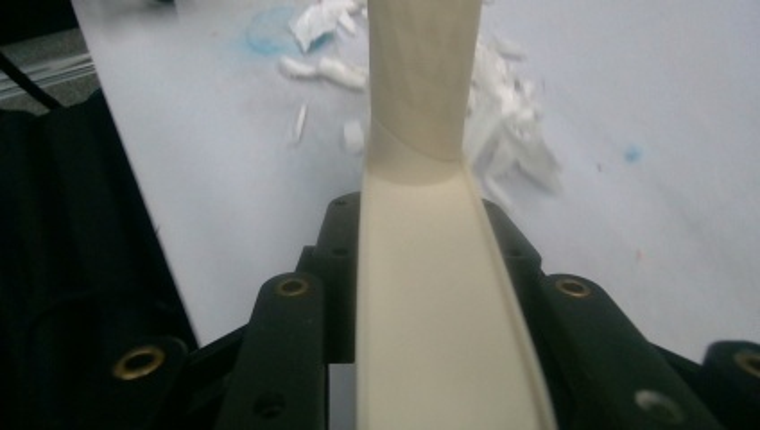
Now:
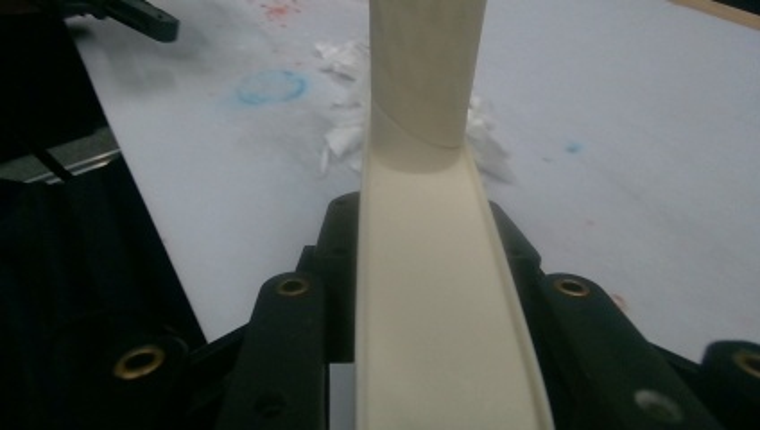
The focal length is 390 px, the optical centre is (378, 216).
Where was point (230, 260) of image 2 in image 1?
[228, 260]
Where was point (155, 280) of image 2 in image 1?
[147, 252]
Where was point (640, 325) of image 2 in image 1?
hidden
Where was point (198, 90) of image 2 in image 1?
[199, 27]
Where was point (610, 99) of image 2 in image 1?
[684, 91]
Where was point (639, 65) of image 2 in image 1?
[726, 46]
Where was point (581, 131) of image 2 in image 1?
[644, 132]
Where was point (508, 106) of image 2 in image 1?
[563, 89]
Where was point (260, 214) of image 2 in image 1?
[265, 203]
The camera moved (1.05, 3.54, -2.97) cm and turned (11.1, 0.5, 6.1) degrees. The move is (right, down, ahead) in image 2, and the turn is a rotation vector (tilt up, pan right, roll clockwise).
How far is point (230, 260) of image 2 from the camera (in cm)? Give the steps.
Same point in image 1: (228, 260)
Lens distortion: small
With the camera's turn undone = (228, 260) rotated by (-11.1, -0.5, -6.1) degrees = (227, 356)
Disparity in y = 356 − 260 = 96 px
Pixels from centre = 356 − 216 = 140 px
Depth = (focal length × move down − pixels from centre × move ahead) / disparity = (390 × 3.54 − 140 × (-2.97)) / 96 = (1380.6 − (-415.8)) / 96 = 1796.4 / 96 = 18.7 cm
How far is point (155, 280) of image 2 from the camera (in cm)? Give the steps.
Same point in image 1: (147, 252)
Lens distortion: small
With the camera's turn undone = (147, 252) rotated by (-11.1, -0.5, -6.1) degrees = (142, 357)
Disparity in y = 357 − 280 = 77 px
Pixels from centre = 357 − 216 = 141 px
Depth = (focal length × move down − pixels from centre × move ahead) / disparity = (390 × 3.54 − 141 × (-2.97)) / 77 = (1380.6 − (-418.77)) / 77 = 1799.37 / 77 = 23.4 cm
